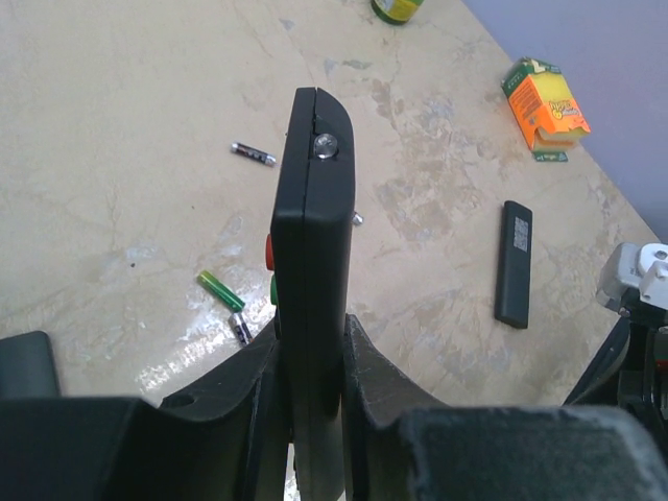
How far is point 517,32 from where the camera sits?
64.9 centimetres

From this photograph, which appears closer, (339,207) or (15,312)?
(339,207)

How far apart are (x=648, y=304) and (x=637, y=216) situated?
1.573 feet

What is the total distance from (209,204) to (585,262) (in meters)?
0.459

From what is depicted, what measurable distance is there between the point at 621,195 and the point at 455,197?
1.056ft

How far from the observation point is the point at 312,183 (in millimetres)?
68

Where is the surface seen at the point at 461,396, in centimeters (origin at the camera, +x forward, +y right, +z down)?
(37.5, 11.2, 13.2)

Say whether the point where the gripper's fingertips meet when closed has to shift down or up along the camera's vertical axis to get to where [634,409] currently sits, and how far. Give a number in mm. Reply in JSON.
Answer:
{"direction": "down", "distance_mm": 64}

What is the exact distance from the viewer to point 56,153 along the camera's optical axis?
320 mm

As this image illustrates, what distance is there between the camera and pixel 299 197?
6.5 cm

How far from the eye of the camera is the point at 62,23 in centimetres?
36.6

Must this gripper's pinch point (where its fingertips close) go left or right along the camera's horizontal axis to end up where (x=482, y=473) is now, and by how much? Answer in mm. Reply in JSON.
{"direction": "right", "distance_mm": 19}

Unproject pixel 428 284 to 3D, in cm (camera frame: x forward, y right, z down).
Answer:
(40.9, 8.8, 3.1)

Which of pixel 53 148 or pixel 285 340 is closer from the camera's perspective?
pixel 285 340

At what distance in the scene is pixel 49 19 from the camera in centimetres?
36.2

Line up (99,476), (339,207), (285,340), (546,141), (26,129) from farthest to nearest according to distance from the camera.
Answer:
1. (546,141)
2. (26,129)
3. (285,340)
4. (339,207)
5. (99,476)

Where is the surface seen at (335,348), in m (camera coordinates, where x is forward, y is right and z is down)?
(0.090, -0.001, 0.021)

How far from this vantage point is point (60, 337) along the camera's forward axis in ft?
0.903

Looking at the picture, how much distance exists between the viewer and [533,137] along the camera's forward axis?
0.552 meters

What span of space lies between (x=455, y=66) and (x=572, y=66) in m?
0.200

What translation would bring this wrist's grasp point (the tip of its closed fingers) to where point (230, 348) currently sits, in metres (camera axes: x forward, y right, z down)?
(0.166, -0.077, 0.049)

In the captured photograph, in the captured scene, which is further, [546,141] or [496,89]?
[496,89]

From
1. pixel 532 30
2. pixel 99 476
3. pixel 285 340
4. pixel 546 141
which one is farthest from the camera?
pixel 532 30

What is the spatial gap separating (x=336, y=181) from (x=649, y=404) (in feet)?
0.820

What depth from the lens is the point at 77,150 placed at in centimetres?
32.7

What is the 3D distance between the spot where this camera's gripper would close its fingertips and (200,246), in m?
0.218

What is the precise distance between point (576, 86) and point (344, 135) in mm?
698
